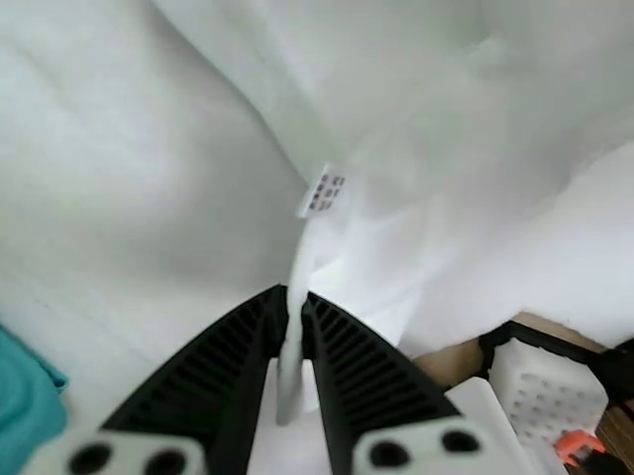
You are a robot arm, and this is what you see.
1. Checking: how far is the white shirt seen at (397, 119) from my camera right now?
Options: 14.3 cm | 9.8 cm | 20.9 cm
14.3 cm
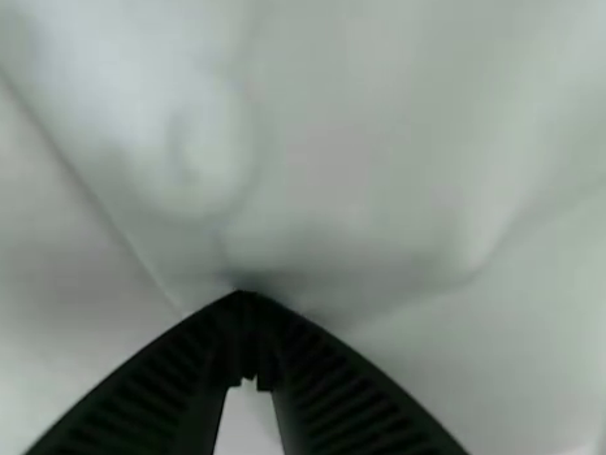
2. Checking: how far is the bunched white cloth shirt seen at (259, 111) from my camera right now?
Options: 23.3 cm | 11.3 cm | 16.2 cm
11.3 cm
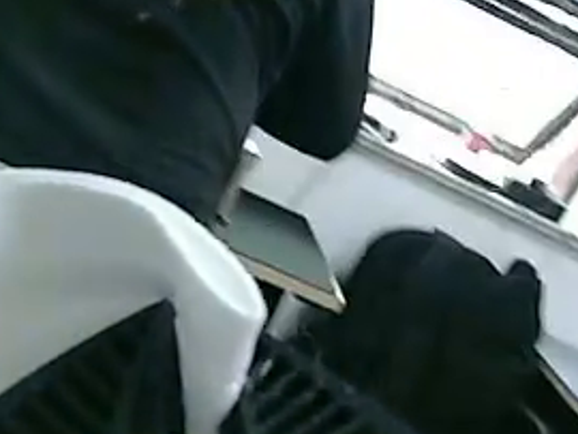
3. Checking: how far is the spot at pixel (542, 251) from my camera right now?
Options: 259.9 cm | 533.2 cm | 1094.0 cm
259.9 cm
